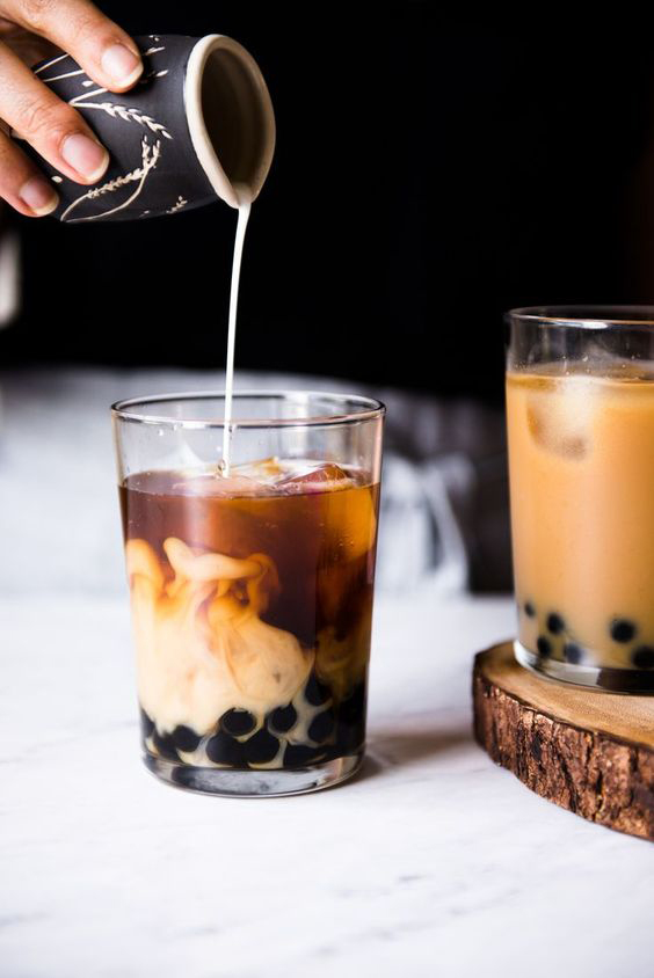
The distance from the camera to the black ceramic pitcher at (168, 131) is twenty-two inches.
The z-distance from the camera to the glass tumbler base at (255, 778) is twenty-two inches.
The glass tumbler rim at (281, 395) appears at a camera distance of twenty-four inches.
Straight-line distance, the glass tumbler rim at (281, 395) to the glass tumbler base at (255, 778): five inches.
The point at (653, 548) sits twenty-three inches from the camera.
